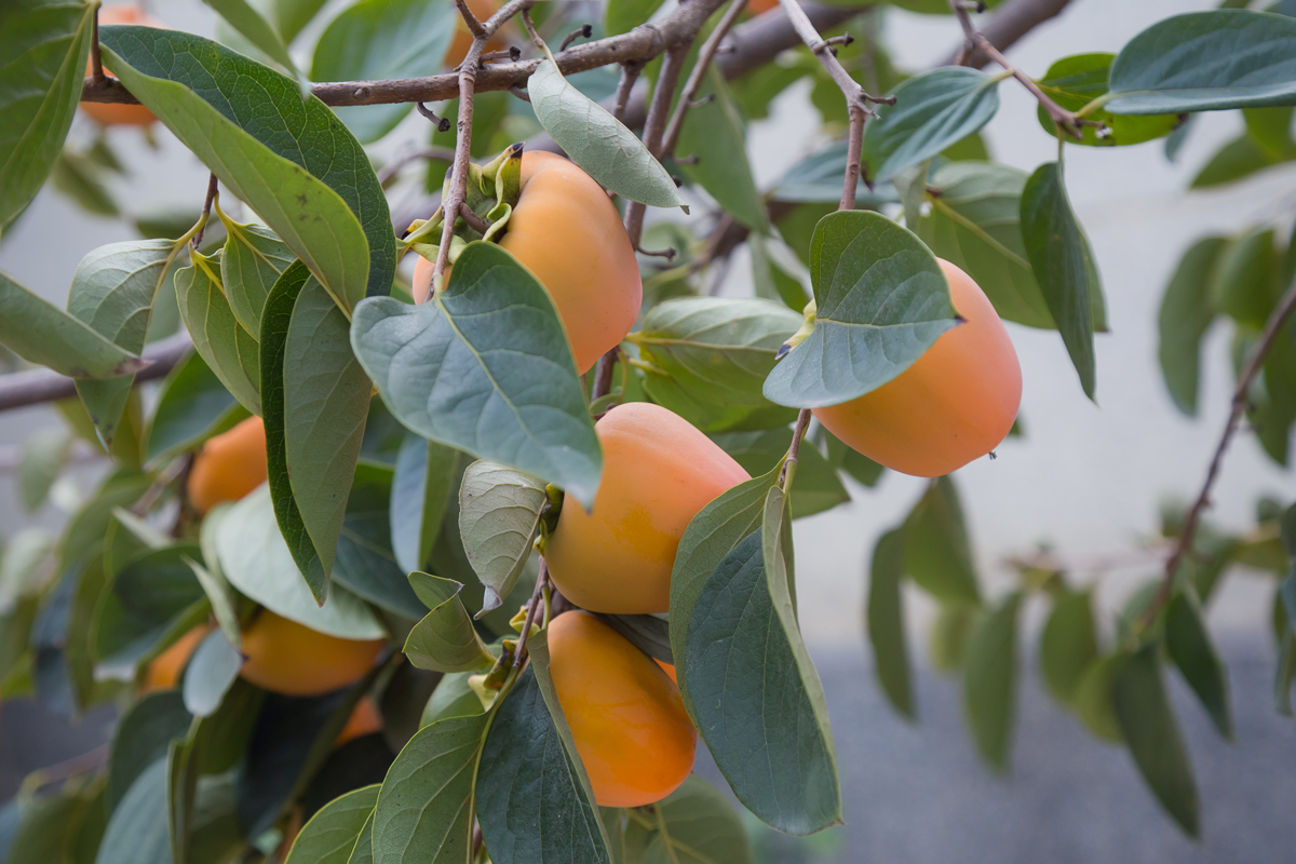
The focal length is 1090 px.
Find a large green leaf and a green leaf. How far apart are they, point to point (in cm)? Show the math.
Large green leaf: at (759, 694), depth ≈ 33.5 cm
Green leaf: at (316, 421), depth ≈ 30.9 cm
Offset across the image ≈ 15.4 cm
Depth offset = 33.5 − 30.9 = 2.6 cm
Distance = √(offset across the image² + depth offset²) = √(15.4² + 2.6²) = 15.6 cm
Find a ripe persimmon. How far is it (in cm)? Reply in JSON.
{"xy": [569, 253], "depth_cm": 33.5}
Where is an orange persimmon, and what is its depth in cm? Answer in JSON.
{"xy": [939, 396], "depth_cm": 34.9}
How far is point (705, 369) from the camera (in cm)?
44.4
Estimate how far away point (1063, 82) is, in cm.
48.1
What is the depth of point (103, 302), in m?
0.36
